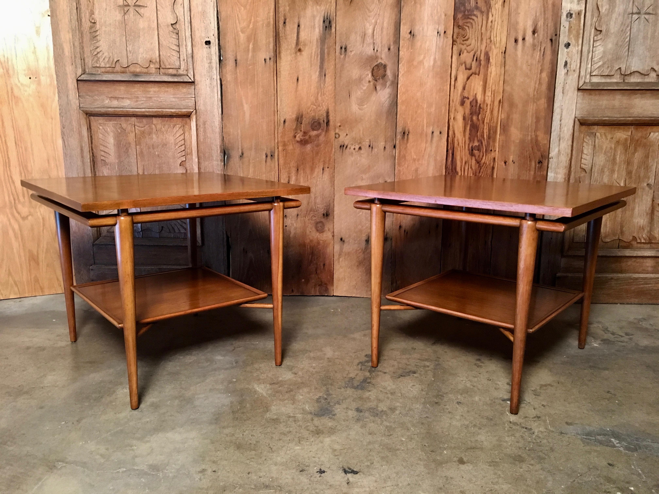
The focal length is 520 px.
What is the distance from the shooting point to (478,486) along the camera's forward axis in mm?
1410

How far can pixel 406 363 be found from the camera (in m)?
2.15

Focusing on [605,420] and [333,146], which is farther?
[333,146]

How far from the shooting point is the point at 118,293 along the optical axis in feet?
6.90

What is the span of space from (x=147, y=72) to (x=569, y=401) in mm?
2491

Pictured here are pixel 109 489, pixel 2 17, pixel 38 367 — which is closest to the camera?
pixel 109 489

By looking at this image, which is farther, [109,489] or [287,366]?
[287,366]

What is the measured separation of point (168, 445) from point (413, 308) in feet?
3.23

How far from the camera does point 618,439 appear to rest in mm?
1631

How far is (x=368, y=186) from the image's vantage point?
6.72 ft

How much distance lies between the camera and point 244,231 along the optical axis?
296cm

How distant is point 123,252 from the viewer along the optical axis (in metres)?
1.64

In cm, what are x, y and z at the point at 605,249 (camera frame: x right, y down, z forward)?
(152, 2, 289)

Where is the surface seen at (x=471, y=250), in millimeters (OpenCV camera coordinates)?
(796, 21, 2941)

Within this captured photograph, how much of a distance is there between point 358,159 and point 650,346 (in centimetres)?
165

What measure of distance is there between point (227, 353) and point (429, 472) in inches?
41.5

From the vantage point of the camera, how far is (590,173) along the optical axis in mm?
2803

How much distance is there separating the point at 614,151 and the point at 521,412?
5.54 feet

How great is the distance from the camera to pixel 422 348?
90.5 inches

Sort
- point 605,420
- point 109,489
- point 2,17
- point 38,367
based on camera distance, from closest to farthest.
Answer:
point 109,489, point 605,420, point 38,367, point 2,17

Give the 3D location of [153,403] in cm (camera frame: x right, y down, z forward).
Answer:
(-61, 54, 182)

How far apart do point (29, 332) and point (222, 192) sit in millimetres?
1350

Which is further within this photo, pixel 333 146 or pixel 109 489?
pixel 333 146
